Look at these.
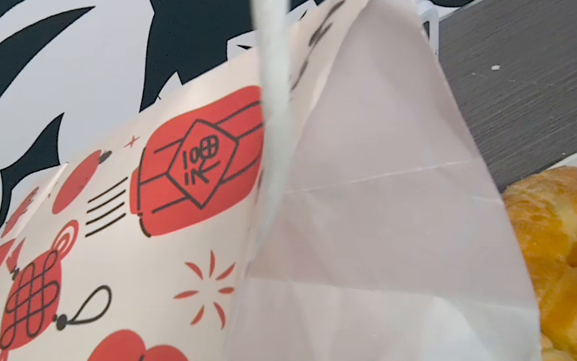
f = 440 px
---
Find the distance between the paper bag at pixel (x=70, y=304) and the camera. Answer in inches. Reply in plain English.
It's 5.4 inches away.
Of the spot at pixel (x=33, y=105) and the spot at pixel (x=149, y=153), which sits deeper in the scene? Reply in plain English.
The spot at pixel (x=33, y=105) is further away.
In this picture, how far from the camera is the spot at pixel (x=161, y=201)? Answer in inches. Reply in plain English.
The depth is 5.7 inches.
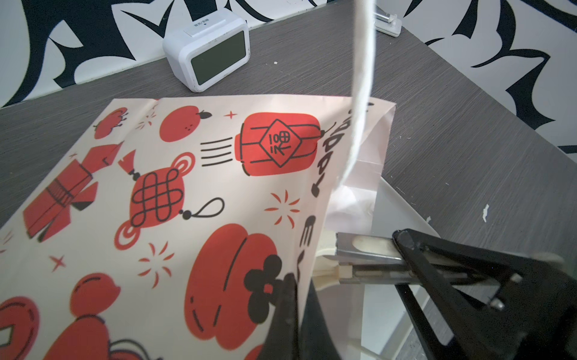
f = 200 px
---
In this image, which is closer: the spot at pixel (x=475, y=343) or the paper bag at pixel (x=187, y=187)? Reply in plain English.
The nearer one is the spot at pixel (x=475, y=343).
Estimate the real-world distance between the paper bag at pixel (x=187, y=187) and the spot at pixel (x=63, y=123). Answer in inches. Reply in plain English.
Looks like 11.2 inches.
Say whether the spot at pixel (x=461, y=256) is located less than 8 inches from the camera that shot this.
Yes.
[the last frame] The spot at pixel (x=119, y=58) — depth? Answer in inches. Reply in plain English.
I'd say 14.2 inches.
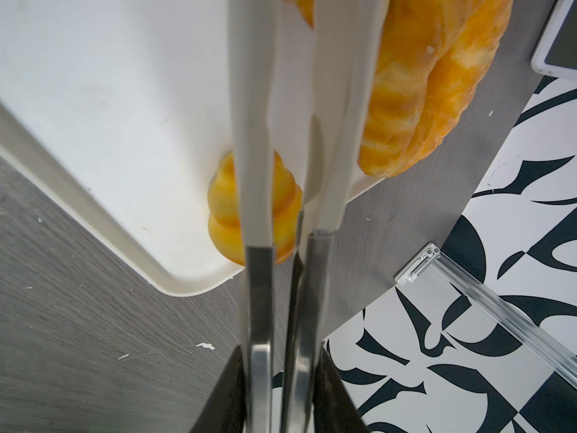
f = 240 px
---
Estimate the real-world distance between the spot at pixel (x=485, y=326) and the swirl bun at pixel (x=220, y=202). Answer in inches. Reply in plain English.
Roughly 28.7 inches.
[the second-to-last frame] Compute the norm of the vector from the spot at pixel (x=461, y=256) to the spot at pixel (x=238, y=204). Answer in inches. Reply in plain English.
~6.2 inches
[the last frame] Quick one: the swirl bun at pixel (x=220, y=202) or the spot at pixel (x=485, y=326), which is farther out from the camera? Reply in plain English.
The spot at pixel (x=485, y=326) is farther.
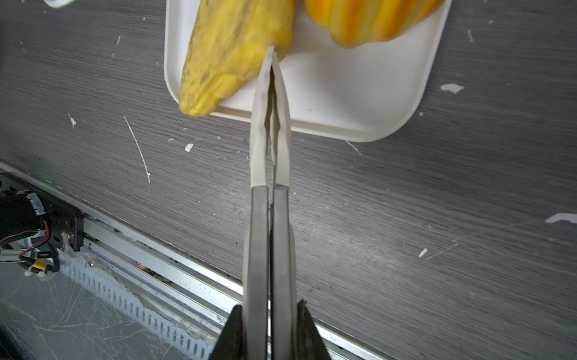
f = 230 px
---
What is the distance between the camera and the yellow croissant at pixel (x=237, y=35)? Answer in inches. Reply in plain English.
The camera is 5.8 inches from the yellow croissant at pixel (x=237, y=35).
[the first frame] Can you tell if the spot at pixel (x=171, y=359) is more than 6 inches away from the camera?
No.
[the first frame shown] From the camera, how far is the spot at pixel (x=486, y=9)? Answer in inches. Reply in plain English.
Around 21.8 inches.
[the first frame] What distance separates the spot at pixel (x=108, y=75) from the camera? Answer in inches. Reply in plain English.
17.6 inches.
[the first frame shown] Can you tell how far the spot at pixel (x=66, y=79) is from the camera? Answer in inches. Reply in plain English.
That's 17.0 inches.
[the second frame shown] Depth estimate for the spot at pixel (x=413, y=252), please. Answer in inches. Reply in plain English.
Looks like 5.6 inches.
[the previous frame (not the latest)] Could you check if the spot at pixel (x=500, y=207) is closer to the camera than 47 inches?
Yes.
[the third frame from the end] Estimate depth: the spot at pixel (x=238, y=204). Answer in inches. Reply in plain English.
Looks like 6.0 inches.
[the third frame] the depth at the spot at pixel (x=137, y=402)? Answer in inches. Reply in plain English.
The camera is 10.5 inches from the spot at pixel (x=137, y=402).
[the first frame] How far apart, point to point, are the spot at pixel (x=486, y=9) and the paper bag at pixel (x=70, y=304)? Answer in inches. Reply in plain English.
Best guess: 21.6 inches.
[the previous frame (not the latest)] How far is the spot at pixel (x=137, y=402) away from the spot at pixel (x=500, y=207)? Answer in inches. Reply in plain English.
It's about 27.3 inches.
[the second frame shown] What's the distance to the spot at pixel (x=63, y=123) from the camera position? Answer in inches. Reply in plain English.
About 11.5 inches.
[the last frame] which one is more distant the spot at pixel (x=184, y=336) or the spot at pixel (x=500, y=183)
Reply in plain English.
Probably the spot at pixel (x=184, y=336).
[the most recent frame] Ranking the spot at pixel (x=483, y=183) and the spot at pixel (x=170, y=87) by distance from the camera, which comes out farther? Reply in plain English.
The spot at pixel (x=170, y=87).
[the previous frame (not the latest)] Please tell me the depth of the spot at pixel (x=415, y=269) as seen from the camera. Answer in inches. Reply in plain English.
It's 21.8 inches away.
